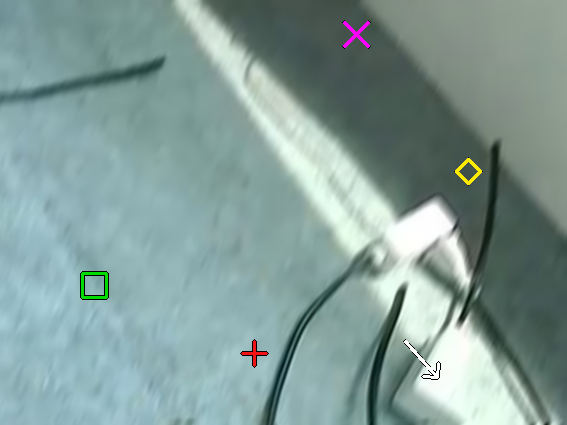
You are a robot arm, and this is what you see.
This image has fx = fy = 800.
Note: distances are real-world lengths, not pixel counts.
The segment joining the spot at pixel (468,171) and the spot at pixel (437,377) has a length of 18cm.
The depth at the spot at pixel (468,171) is 54cm.
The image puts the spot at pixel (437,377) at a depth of 41cm.
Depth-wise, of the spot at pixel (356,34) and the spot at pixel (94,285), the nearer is the spot at pixel (94,285).
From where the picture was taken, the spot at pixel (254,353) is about 42cm away.
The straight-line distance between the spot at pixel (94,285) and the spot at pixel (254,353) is 9cm.
